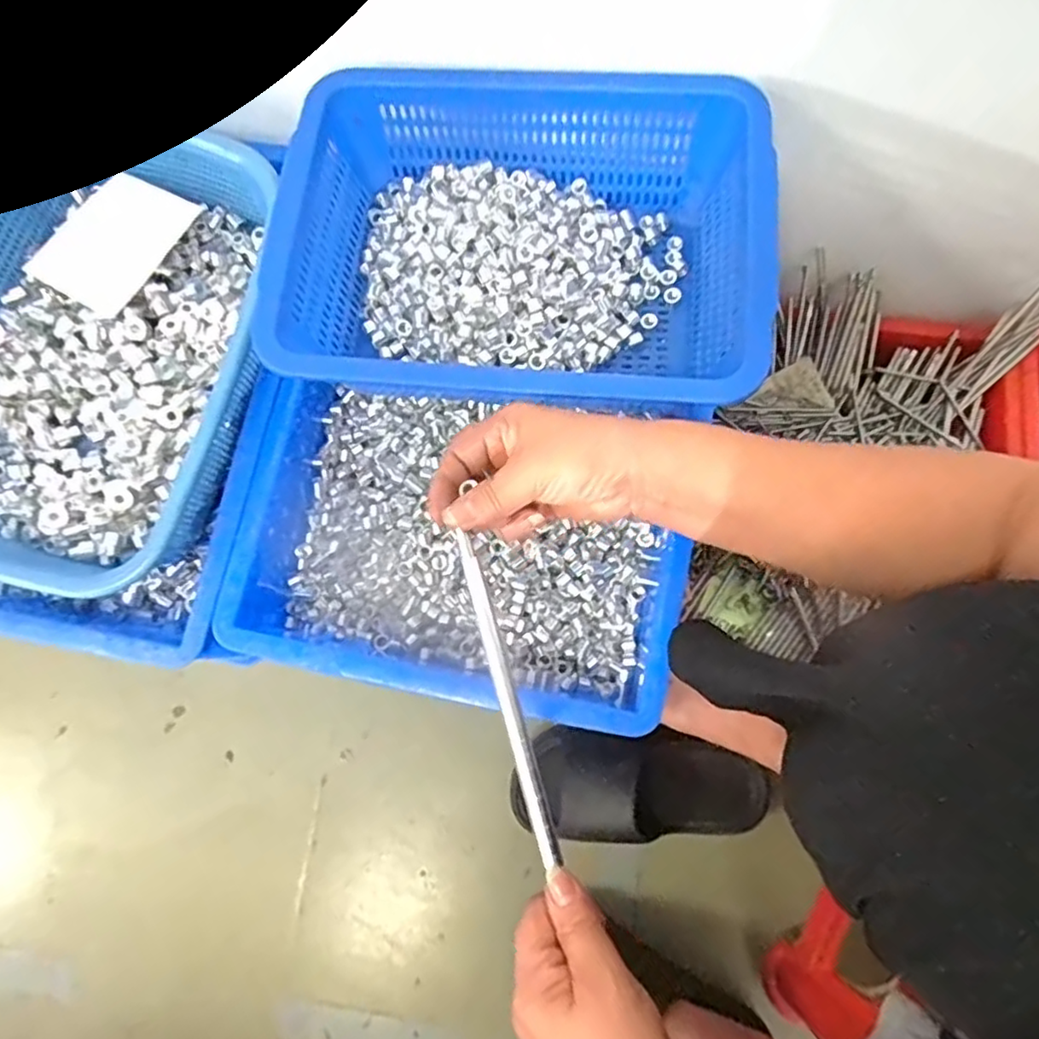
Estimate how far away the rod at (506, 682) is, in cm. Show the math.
Edge pixels: (461, 530), (555, 872)
Physical size ≈ 20.0 cm
Size in the image = √((555 − 461)² + (872 − 530)²) = 355 px
Focal length ≈ 650 px
Distance from the camera = focal length × physical size / size in the image = 650 × 20.0 / 355 = 36.6 cm
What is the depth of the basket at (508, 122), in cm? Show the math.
Edge pixels: (268, 223), (778, 253)
Physical size ≈ 35.1 cm
Size in the image = √((778 − 268)² + (253 − 223)²) = 511 px
Distance from the camera = focal length × physical size / size in the image = 650 × 35.1 / 511 = 44.6 cm
